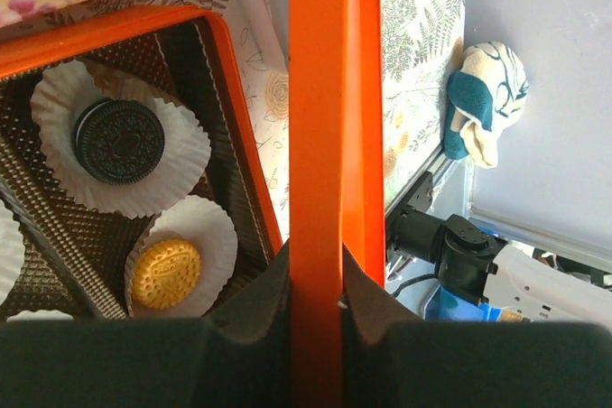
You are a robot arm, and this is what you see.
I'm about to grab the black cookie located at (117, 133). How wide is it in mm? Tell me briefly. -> I'd put it at 45 mm.
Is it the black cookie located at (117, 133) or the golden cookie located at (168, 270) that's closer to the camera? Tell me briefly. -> Should be the black cookie.
